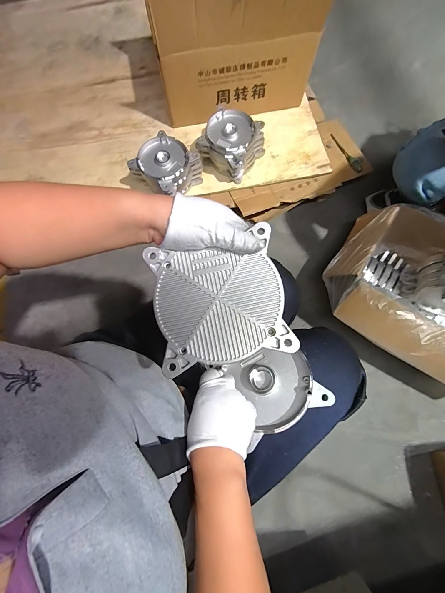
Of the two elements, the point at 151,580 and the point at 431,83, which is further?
the point at 431,83

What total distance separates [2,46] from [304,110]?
3.501 ft

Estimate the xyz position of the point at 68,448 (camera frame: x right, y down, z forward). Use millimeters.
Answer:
(-106, 105, 185)

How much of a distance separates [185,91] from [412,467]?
116.7cm

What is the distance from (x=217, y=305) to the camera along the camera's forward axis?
0.288m

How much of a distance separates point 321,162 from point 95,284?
0.785 meters

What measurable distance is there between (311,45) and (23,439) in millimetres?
984

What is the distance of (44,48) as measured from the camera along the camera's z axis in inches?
36.02

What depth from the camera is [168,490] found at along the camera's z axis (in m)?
0.281

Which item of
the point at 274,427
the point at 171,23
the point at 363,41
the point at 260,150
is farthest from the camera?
the point at 363,41

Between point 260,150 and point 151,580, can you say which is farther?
point 260,150

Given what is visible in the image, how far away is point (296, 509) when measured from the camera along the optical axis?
665 mm

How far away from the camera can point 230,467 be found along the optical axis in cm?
30.1

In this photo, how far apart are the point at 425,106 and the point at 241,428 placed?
53.01 inches

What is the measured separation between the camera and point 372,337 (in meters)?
0.638

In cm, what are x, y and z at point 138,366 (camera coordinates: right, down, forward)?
(-11.5, 9.6, 36.7)

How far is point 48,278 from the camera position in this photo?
33.10 inches

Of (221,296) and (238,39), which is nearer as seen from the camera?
(221,296)

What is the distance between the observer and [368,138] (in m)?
0.946

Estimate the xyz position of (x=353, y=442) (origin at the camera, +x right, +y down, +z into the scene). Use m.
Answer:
(0.343, 0.381, 0.701)

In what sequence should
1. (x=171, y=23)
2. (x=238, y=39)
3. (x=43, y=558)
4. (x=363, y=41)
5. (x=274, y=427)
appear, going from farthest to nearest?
(x=363, y=41), (x=238, y=39), (x=171, y=23), (x=274, y=427), (x=43, y=558)

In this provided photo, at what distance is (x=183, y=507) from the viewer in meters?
0.293

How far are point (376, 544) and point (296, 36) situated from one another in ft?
4.072
